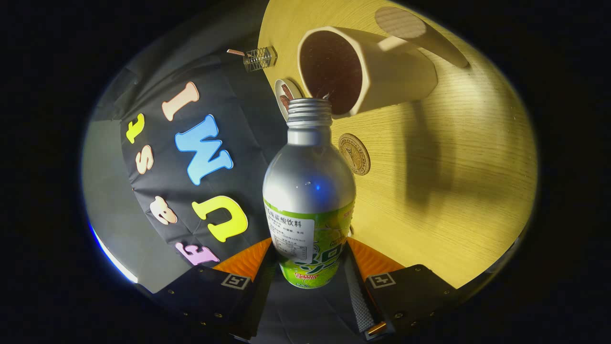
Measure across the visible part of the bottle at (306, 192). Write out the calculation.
Real size ≈ 5.8 cm
Endpoints: (264, 201), (355, 183)
Size in the image = √((355 - 264)² + (201 - 183)²) = 93 px
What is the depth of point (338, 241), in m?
0.105
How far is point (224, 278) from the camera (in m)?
0.065
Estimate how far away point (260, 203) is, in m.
0.762
